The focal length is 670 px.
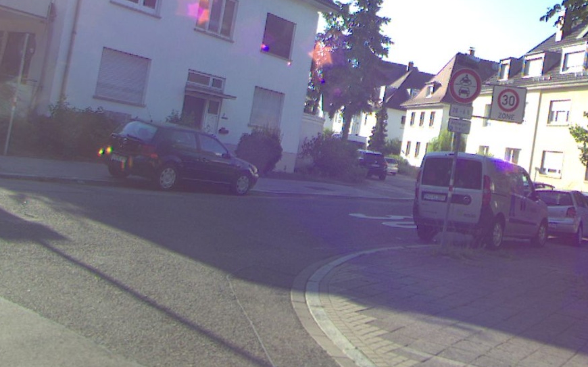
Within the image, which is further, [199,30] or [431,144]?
[431,144]

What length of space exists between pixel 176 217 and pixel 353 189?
15.3 meters

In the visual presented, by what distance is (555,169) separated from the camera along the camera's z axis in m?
39.6

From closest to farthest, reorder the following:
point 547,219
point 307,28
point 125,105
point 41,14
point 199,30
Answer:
point 547,219 → point 41,14 → point 125,105 → point 199,30 → point 307,28

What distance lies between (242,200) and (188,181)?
1.32 m

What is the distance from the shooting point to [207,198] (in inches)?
603

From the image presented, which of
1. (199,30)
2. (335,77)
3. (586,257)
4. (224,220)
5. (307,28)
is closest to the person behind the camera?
(224,220)

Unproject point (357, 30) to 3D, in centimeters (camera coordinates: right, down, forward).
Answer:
(325, -742, 3317)

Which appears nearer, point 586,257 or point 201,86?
point 586,257

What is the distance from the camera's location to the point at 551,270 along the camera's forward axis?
1105 centimetres

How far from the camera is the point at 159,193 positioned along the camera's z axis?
48.6 feet

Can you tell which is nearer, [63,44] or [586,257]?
[586,257]

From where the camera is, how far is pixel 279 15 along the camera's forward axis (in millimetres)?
25743

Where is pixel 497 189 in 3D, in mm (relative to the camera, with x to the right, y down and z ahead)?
(4093, 134, 13077)

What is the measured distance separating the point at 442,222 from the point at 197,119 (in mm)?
12526

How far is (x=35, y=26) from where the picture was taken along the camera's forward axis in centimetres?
2000

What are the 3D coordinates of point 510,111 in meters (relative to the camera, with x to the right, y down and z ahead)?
(3.63, -1.14, 10.80)

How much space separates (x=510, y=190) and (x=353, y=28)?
21.0 meters

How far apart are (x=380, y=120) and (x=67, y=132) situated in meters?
58.3

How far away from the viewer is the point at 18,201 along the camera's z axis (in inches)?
397

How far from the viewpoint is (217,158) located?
16445mm

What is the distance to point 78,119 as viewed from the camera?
59.4 ft

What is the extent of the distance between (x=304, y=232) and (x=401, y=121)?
66071 mm
